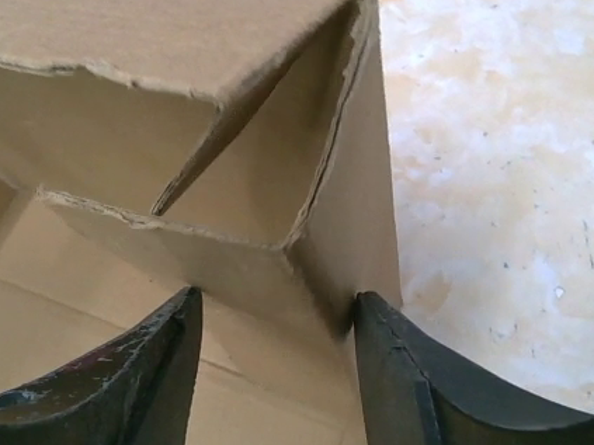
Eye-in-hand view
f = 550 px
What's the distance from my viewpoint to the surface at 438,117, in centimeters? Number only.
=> 30.9
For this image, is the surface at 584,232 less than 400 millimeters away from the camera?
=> yes
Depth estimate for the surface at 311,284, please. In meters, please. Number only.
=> 0.118
